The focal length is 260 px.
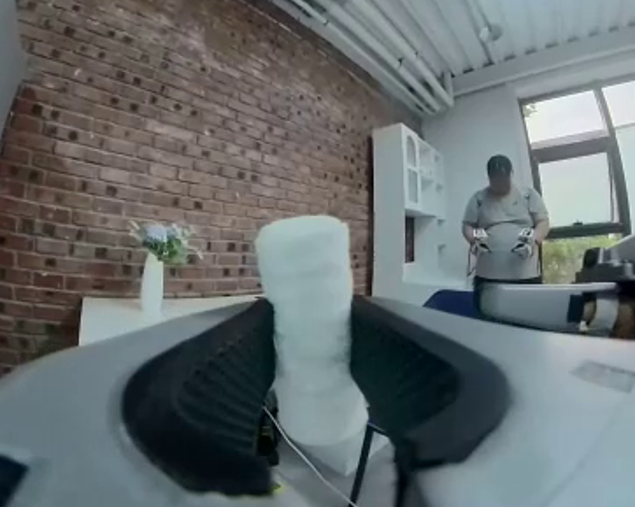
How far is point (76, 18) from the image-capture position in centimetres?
52.4

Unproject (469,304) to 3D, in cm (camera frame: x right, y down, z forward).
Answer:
(63.6, 24.0, 108.8)

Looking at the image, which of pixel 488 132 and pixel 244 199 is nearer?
pixel 244 199

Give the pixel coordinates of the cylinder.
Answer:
(311, 323)

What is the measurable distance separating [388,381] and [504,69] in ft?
10.837

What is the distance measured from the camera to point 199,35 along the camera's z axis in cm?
91.8

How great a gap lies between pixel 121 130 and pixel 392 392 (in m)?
1.160

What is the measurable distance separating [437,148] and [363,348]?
3.125 m

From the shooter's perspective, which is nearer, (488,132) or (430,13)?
(430,13)

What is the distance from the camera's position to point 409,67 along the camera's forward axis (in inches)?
77.25

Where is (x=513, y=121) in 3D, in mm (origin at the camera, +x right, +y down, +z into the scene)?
(2052, -1205, 2165)

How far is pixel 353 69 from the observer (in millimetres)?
1818

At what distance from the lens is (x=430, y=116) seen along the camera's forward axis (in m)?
2.689

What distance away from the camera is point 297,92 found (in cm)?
141.3

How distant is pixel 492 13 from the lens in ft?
4.656

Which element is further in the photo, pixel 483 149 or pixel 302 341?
pixel 483 149

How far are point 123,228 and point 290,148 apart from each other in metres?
0.961

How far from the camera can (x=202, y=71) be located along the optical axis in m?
0.974
